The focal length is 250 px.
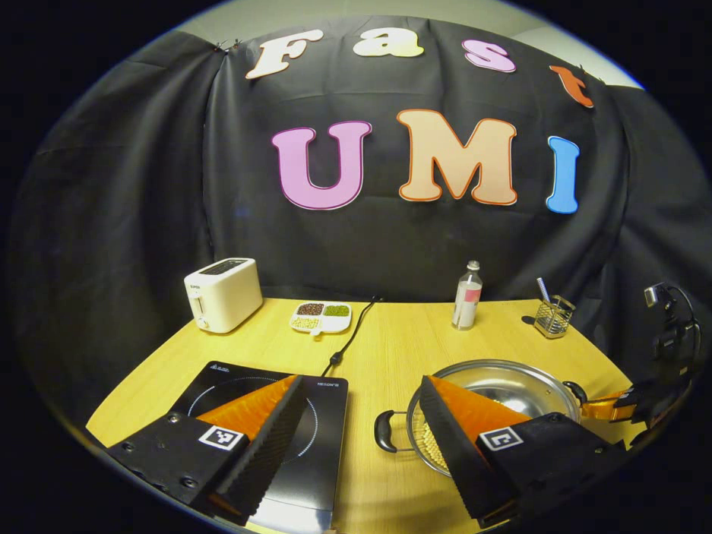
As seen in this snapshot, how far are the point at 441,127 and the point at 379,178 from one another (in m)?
0.247

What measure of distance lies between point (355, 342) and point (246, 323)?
0.999 feet

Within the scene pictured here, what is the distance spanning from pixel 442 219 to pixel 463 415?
0.624 meters

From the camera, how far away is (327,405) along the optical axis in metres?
0.287

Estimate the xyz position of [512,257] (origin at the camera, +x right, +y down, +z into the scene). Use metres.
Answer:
(0.480, -0.038, 0.636)

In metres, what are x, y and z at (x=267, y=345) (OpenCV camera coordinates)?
(-0.205, 0.202, 0.505)

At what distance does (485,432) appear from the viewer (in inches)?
2.55

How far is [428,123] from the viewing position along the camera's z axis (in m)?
0.532

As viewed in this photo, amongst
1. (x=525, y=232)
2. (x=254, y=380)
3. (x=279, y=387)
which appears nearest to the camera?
(x=279, y=387)

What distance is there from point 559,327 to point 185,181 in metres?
1.195

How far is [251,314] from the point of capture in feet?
2.105

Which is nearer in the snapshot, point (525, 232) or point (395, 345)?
point (395, 345)

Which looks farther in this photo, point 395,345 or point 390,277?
point 390,277

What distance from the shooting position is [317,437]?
0.227 metres

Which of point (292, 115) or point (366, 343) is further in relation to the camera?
point (292, 115)

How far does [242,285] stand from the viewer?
0.595 metres

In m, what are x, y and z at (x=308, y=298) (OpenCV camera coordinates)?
(-0.164, 0.123, 0.810)

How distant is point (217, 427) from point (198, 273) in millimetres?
589

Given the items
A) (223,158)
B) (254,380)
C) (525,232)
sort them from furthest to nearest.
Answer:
(223,158) > (525,232) > (254,380)

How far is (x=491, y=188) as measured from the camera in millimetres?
560

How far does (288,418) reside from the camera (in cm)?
10.2

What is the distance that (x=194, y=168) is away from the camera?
632 millimetres

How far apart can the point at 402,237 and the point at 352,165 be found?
0.897 ft
